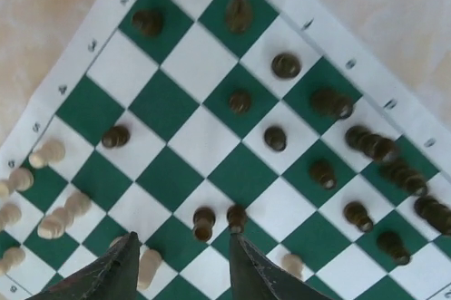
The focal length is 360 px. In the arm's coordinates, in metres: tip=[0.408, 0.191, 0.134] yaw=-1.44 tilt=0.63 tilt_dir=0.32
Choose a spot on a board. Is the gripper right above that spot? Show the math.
Board: pixel (191, 155)
Where the gripper would land: (207, 180)
Gap right in the picture ≈ -0.011 m
Gap up in the picture ≈ 0.019 m
Picture right, in the arm's axes = (cos(yaw), sin(yaw)) = (cos(-1.44), sin(-1.44)) = (0.130, -0.991)
Picture up, in the arm's axes = (-sin(yaw), cos(yaw)) = (0.991, 0.130)
Move = gap right · picture right + gap up · picture up = -0.011 · (0.130, -0.991) + 0.019 · (0.991, 0.130) = (0.017, 0.013) m
Target = tip + move = (0.408, 0.191) + (0.017, 0.013) = (0.425, 0.204) m
Length of the move = √(0.017² + 0.013²) = 0.021 m
Lined up (within 0.02 m)? 0.021 ≥ 0.02, so no
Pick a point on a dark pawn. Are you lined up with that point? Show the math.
Dark pawn: pixel (329, 102)
Where the gripper would land: (207, 180)
Gap right in the picture ≈ 0.071 m
Gap up in the picture ≈ 0.056 m
Picture right, in the arm's axes = (cos(yaw), sin(yaw)) = (cos(-1.44), sin(-1.44)) = (0.130, -0.991)
Picture up, in the arm's axes = (-sin(yaw), cos(yaw)) = (0.991, 0.130)
Move = gap right · picture right + gap up · picture up = 0.071 · (0.130, -0.991) + 0.056 · (0.991, 0.130) = (0.065, -0.063) m
Target = tip + move = (0.408, 0.191) + (0.065, -0.063) = (0.473, 0.128) m
Length of the move = √(0.065² + (-0.063)²) = 0.091 m
Lined up (within 0.02 m)? 0.091 ≥ 0.02, so no
